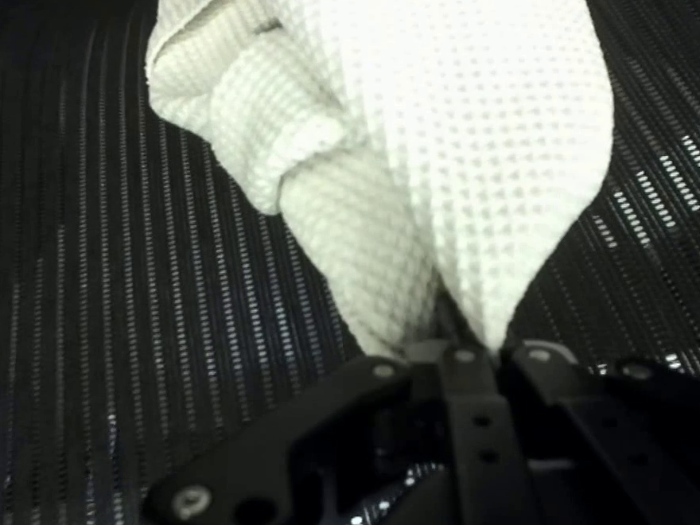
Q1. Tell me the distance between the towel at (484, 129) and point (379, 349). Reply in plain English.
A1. About 65 millimetres apart.

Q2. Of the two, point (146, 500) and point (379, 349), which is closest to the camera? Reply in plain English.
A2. It's point (146, 500).

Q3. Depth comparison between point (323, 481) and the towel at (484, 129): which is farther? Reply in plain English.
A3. I'd go with the towel at (484, 129).

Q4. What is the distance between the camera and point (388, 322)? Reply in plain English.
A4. 162 millimetres or so.

